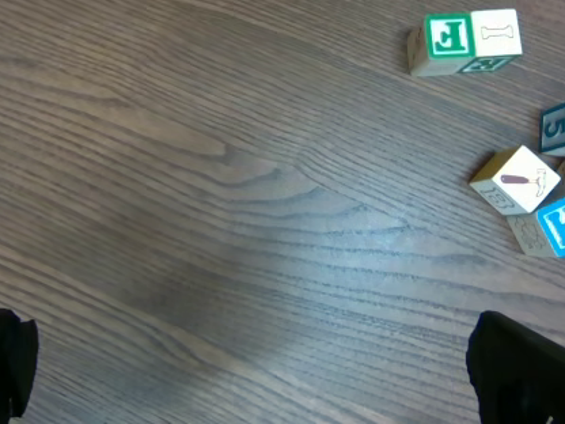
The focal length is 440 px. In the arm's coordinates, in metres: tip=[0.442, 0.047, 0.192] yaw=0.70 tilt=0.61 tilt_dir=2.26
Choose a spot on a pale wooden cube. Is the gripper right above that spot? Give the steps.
Pale wooden cube: pixel (515, 180)
Going straight down, the gripper lands at: (231, 279)
Offset right in the picture ≈ 0.171 m
Offset up in the picture ≈ 0.062 m
Picture right, in the arm's axes = (cos(yaw), sin(yaw)) = (cos(0.70), sin(0.70)) = (0.765, 0.644)
Picture up, in the arm's axes = (-sin(yaw), cos(yaw)) = (-0.644, 0.765)
Move = offset right * picture right + offset up * picture up = 0.171 * (0.765, 0.644) + 0.062 * (-0.644, 0.765) = (0.091, 0.158) m
Target = tip + move = (0.442, 0.047) + (0.091, 0.158) = (0.533, 0.205) m
Length of the move = sqrt(0.091^2 + 0.158^2) = 0.182 m
Lined up (within 0.02 m)? 0.182 >= 0.02, so no
